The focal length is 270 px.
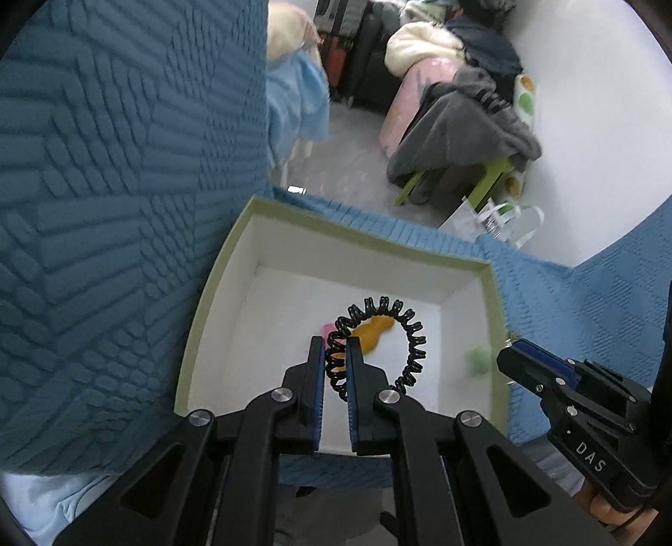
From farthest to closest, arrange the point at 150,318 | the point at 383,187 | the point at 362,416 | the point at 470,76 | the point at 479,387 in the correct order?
the point at 383,187, the point at 470,76, the point at 479,387, the point at 150,318, the point at 362,416

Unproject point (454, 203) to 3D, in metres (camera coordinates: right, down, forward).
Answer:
(0.543, -0.320, 1.100)

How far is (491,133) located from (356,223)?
1.838ft

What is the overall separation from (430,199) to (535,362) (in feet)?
3.504

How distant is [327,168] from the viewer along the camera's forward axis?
105.2cm

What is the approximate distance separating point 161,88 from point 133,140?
3.3cm

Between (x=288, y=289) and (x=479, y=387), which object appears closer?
(x=479, y=387)

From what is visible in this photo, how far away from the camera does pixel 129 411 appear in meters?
0.089

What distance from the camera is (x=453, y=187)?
109.1 centimetres

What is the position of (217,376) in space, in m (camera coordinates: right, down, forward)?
(-0.103, 0.090, 0.203)

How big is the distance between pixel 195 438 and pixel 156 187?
0.120m

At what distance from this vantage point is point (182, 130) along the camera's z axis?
4.68 inches

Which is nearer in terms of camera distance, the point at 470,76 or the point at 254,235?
the point at 254,235

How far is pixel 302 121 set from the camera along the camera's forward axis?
1.695 feet

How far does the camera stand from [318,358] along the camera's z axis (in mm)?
103

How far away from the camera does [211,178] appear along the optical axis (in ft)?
0.563

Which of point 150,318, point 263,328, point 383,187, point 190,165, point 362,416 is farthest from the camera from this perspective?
point 383,187

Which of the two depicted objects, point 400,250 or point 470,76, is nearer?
point 400,250

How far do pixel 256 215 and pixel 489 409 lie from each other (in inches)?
10.49

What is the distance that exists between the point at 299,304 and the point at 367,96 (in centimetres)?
147.9

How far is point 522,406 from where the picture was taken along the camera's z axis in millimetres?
276

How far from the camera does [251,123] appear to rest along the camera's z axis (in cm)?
21.6

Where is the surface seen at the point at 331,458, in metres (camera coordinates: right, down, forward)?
(-0.004, 0.179, 0.211)
